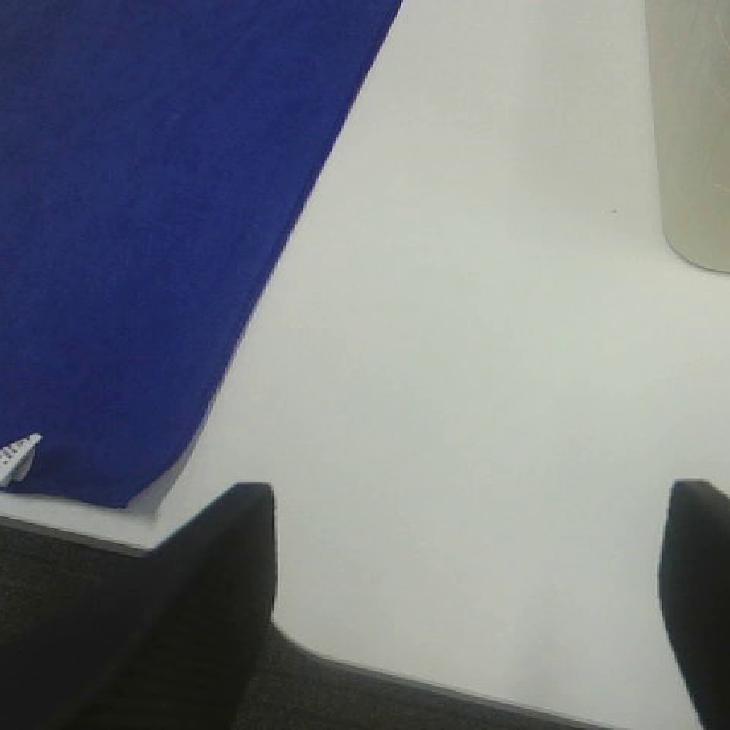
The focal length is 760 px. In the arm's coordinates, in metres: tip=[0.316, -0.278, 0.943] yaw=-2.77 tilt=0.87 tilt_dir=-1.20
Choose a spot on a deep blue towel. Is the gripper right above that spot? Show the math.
Deep blue towel: at (158, 133)
Going straight down, the gripper lands at: (452, 670)
Gap right in the picture ≈ -0.177 m
Gap up in the picture ≈ 0.300 m
Picture right, in the arm's axes = (cos(yaw), sin(yaw)) = (cos(-2.77), sin(-2.77)) = (-0.932, -0.363)
Picture up, in the arm's axes = (-sin(yaw), cos(yaw)) = (0.363, -0.932)
Move = gap right * picture right + gap up * picture up = -0.177 * (-0.932, -0.363) + 0.300 * (0.363, -0.932) = (0.274, -0.215) m
New position = tip + move = (0.316, -0.278) + (0.274, -0.215) = (0.590, -0.493) m
Distance to move = sqrt(0.274^2 + (-0.215)^2) = 0.348 m
Lined up (within 0.02 m)? 0.348 >= 0.02, so no
